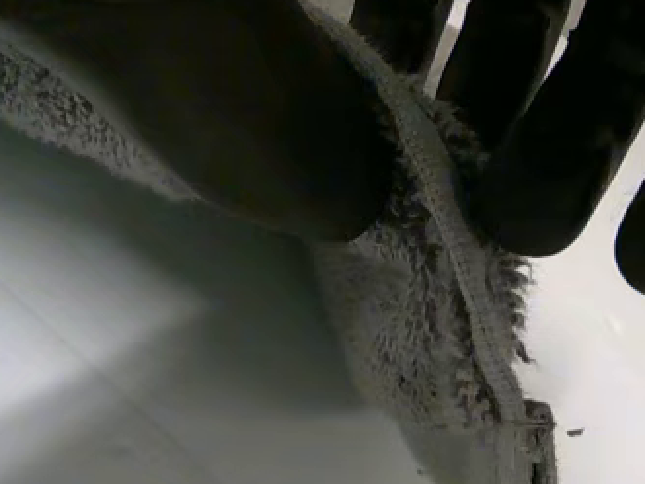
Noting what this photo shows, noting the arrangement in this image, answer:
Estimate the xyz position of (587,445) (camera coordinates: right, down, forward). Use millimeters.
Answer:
(80, 62, 221)

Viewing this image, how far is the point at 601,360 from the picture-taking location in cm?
26.3

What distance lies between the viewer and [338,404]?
0.593 feet

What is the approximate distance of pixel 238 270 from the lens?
0.201 metres

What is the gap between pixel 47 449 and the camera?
5.69 inches

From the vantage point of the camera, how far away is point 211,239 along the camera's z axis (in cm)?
20.6

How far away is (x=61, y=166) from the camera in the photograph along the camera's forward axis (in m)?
0.198

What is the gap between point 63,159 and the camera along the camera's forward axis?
7.90 inches

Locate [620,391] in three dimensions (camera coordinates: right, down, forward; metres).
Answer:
(0.103, 0.052, 0.253)

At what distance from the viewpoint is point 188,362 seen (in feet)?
0.562

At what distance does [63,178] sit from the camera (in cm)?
19.6
